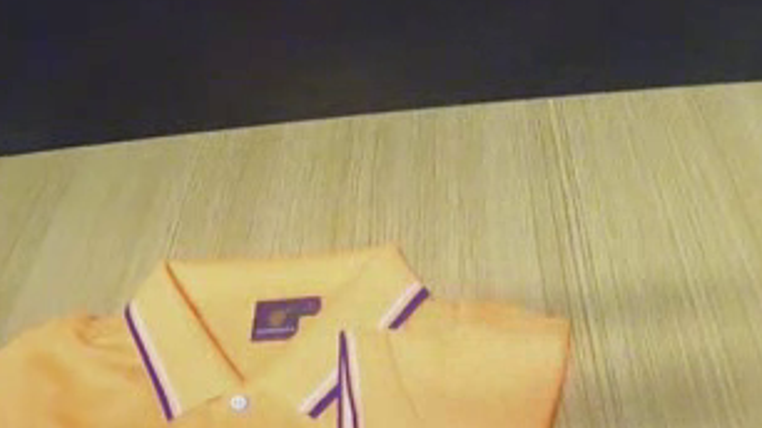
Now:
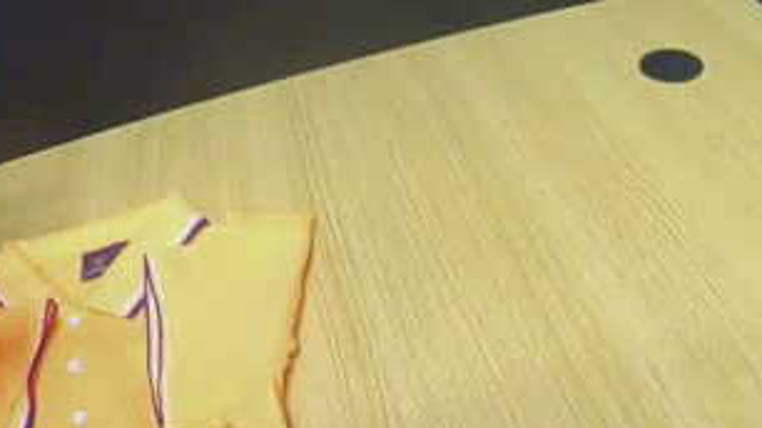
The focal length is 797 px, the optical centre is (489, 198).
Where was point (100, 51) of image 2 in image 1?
[317, 33]
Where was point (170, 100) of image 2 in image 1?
[393, 102]
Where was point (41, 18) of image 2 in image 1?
out of view
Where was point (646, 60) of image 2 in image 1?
out of view
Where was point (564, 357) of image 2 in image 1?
out of view
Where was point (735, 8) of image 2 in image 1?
out of view
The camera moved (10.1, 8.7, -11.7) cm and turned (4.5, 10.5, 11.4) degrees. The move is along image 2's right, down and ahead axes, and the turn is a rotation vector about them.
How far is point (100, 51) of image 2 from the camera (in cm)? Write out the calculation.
In image 1: (317, 33)
Lens distortion: too large to triangulate
Estimated depth ~ 58.9 cm
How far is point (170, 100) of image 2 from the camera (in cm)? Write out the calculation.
In image 1: (393, 102)
Lens distortion: too large to triangulate
Estimated depth ~ 65.4 cm
